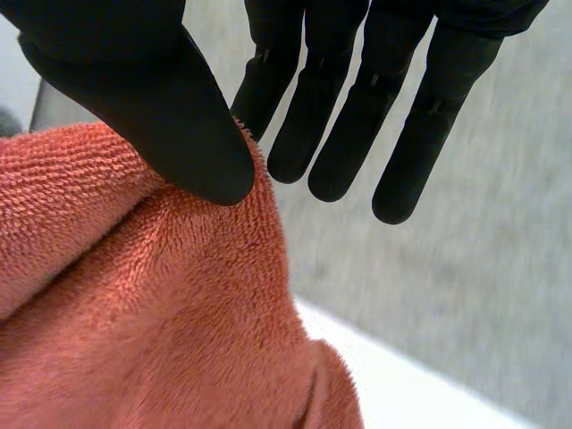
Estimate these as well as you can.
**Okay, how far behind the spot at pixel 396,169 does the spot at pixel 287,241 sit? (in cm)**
Seen from the camera, the spot at pixel 287,241 lies further off than the spot at pixel 396,169 by about 51.8 cm.

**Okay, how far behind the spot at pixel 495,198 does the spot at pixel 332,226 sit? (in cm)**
Seen from the camera, the spot at pixel 332,226 lies further off than the spot at pixel 495,198 by about 9.0 cm.

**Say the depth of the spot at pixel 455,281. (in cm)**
The distance from the camera to the spot at pixel 455,281 is 54.8 cm.

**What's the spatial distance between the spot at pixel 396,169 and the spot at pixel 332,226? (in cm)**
The distance separating the spot at pixel 396,169 and the spot at pixel 332,226 is roughly 49.1 cm.

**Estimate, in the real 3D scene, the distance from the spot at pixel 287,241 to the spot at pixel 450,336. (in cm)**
The estimated distance from the spot at pixel 450,336 to the spot at pixel 287,241 is 30.7 cm.

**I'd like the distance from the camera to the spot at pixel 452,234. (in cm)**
The spot at pixel 452,234 is at a depth of 54.6 cm.

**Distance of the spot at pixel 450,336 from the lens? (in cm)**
The photo places the spot at pixel 450,336 at a depth of 55.5 cm.

